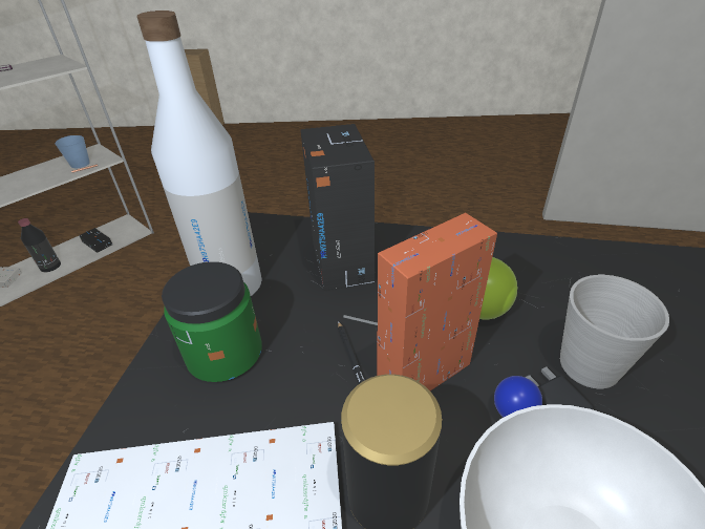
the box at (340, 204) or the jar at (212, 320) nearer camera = the jar
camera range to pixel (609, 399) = 44 cm
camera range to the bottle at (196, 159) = 44 cm
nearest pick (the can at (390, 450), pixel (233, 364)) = the can at (390, 450)
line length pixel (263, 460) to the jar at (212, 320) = 13 cm
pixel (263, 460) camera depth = 40 cm
